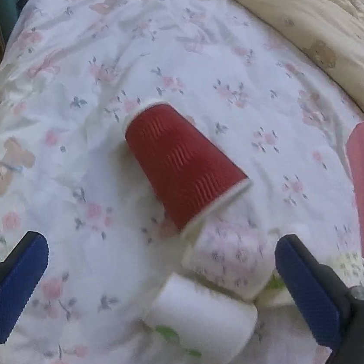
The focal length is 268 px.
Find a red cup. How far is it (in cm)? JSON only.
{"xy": [183, 167], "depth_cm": 22.9}
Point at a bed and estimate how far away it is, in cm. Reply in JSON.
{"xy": [116, 53], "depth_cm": 36.2}
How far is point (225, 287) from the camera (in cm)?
21.1
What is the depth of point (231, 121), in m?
0.348
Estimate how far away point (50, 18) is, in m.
0.353
